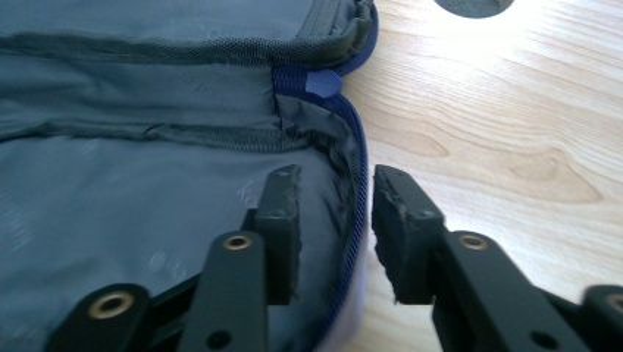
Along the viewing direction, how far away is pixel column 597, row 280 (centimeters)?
12.9
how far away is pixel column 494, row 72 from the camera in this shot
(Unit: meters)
0.162
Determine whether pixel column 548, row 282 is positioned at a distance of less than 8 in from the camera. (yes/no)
Yes
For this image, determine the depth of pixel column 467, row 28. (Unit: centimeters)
17.2
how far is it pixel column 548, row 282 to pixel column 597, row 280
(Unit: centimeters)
1.9
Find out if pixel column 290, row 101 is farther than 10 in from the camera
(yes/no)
No
